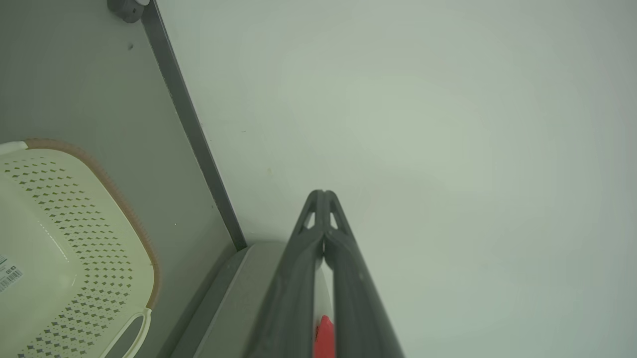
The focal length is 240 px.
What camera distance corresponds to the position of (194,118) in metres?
0.62

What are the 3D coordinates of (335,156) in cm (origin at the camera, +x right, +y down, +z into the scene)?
(4.1, -8.1, 62.9)

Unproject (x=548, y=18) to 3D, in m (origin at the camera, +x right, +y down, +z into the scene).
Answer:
(0.435, -0.324, 0.433)

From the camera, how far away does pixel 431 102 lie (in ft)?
1.81

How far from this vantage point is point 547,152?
521mm

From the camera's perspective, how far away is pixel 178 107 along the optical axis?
1.965 ft

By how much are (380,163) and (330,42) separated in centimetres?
30.3

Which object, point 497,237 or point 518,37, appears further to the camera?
point 497,237

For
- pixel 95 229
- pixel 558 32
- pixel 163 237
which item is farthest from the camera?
pixel 163 237

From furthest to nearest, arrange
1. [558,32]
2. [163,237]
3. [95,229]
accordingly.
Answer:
[163,237]
[558,32]
[95,229]

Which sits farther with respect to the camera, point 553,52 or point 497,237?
point 497,237

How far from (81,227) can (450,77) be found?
725 millimetres

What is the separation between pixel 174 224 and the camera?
0.60m

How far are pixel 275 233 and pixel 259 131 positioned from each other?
1.118 ft

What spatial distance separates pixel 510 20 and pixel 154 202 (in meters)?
0.83

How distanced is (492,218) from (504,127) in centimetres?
22.3

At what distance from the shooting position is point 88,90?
1.418 ft

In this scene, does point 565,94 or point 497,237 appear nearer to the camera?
point 565,94

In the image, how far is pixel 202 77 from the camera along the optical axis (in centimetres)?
56.4

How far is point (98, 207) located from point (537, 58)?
2.686 ft

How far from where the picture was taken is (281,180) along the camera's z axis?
2.266 feet

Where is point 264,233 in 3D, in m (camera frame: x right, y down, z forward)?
(-0.182, 0.151, 0.799)

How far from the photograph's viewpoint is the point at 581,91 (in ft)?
1.53
